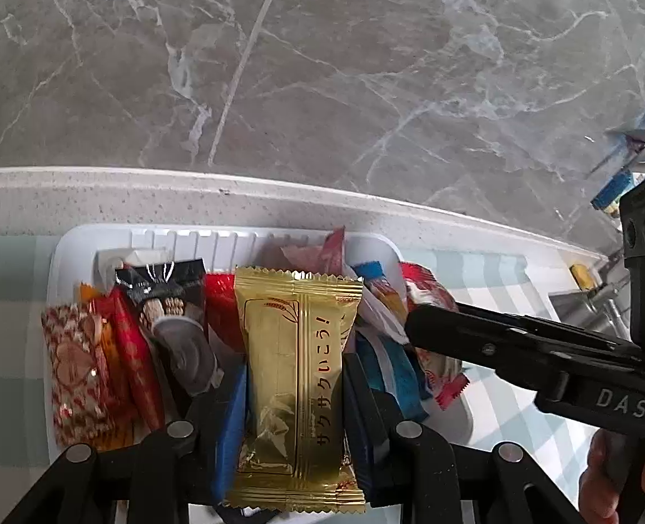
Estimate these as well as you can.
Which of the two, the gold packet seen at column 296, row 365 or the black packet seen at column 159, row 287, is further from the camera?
The black packet lies farther out.
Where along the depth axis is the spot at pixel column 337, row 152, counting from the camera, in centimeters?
The depth is 24.7 centimetres.
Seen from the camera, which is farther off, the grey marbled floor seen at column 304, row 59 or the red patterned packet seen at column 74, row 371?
It's the grey marbled floor.
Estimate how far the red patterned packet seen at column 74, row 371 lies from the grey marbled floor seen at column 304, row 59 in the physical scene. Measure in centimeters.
~20.6 centimetres
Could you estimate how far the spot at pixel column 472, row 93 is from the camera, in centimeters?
Looks like 23.1 centimetres.
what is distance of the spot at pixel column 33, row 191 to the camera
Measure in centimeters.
The depth is 15.8 centimetres.
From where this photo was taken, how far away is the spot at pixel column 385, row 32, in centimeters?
That's 17.5 centimetres.
